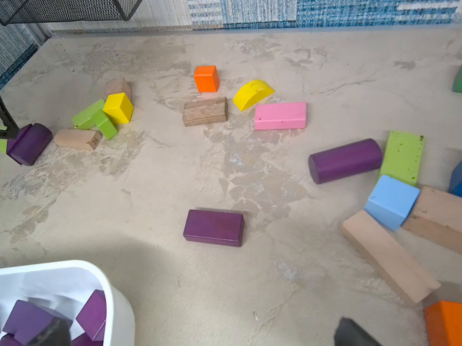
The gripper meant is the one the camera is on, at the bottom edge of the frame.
For alignment with the pale wooden bar seen at <77, 140>, what lateral step should the arm take, in millimetres? Use signs: + is left. 191
If we only count the gripper's forward direction, how far is the pale wooden bar seen at <77, 140> from the fingertips, in millimetres? 325
